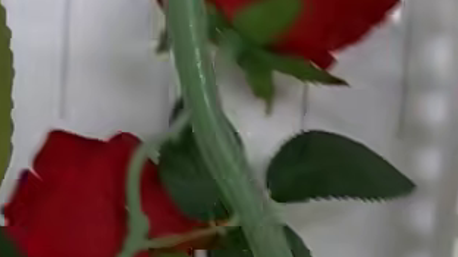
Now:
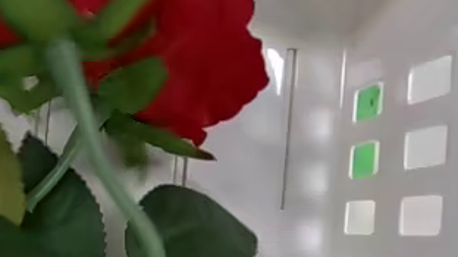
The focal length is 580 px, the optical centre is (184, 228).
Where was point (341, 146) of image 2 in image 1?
out of view
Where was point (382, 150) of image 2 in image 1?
out of view
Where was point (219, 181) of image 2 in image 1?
[337, 113]
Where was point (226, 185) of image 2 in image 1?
[344, 117]
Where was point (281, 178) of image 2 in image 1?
[398, 107]
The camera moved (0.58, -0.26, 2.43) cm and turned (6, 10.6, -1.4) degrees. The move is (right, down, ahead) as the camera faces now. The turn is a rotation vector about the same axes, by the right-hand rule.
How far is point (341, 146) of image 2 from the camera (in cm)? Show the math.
In image 1: out of view, so can't triangulate
Depth by eye: about 26.9 cm
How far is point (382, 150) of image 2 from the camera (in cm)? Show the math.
In image 1: out of view, so can't triangulate
Depth by eye: about 23.9 cm
